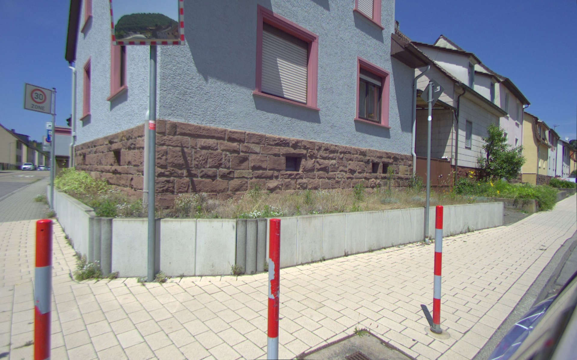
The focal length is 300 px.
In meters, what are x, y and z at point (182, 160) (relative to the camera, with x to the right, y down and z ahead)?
(-1.68, -0.25, 4.89)

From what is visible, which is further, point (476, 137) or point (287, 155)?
point (476, 137)

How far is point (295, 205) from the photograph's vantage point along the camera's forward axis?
5.66 m

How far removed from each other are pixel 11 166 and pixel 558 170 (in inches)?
3766

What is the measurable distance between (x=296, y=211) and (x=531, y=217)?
10.1 metres

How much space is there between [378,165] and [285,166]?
396 cm

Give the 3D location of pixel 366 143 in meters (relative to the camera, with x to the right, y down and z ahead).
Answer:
(2.38, -0.93, 8.69)

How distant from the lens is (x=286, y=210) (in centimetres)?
450

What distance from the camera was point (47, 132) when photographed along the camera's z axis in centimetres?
1805

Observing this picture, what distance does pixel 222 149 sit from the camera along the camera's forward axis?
542 cm

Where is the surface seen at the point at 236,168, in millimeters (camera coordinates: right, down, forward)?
(-904, -153, 5633)

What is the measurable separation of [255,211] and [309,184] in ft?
10.4

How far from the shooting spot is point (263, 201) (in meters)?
4.96

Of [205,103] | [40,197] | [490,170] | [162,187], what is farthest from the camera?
[490,170]

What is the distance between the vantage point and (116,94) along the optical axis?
6.58 metres

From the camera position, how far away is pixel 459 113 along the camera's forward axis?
13636 mm

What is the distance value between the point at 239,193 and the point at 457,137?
12155 millimetres

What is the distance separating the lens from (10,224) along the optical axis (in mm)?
6635

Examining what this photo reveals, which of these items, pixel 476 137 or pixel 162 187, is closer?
pixel 162 187

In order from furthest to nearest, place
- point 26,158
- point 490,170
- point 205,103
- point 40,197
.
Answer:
point 26,158 > point 490,170 > point 40,197 > point 205,103

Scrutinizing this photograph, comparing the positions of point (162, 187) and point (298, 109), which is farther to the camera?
point (298, 109)

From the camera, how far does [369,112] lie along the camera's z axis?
9.53 m

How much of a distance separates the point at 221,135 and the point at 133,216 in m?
2.00
